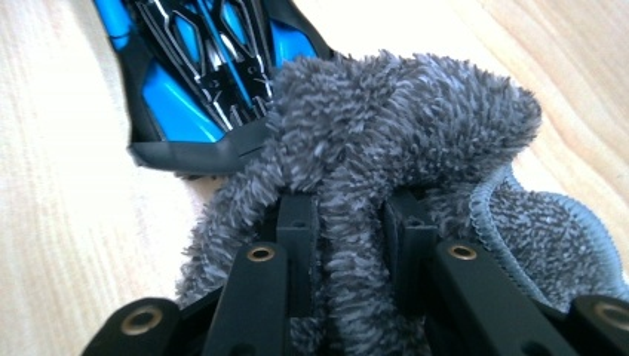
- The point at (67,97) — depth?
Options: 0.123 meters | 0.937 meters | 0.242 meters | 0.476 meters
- 0.123 meters
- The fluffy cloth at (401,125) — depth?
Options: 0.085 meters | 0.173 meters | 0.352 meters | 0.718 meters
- 0.085 meters
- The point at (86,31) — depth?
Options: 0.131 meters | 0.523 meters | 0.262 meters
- 0.131 meters
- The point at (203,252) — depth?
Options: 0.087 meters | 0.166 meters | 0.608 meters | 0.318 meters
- 0.087 meters
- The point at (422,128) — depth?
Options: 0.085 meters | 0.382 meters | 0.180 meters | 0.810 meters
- 0.085 meters
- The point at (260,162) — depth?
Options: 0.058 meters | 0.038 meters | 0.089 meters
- 0.089 meters
